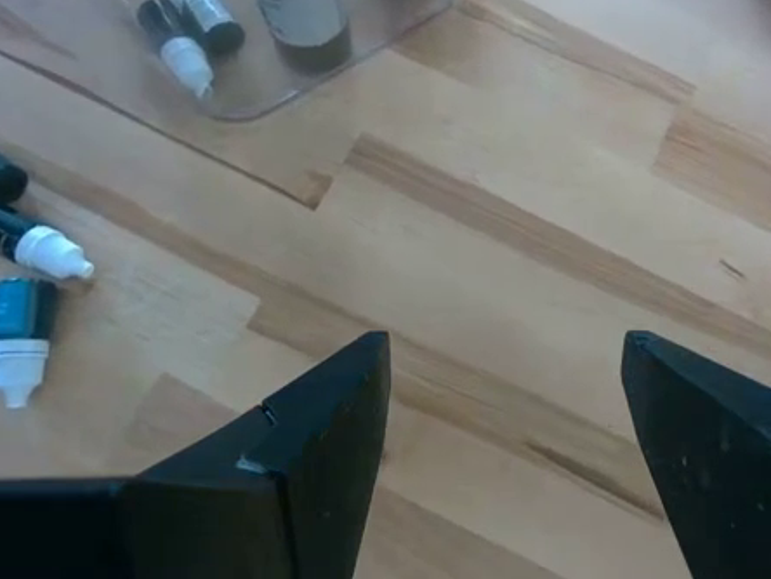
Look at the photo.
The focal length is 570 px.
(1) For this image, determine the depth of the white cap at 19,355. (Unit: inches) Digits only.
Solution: 8.2
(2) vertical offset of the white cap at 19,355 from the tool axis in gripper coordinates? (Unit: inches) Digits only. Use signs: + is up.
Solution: -1.9
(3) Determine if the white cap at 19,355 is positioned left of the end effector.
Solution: Yes.
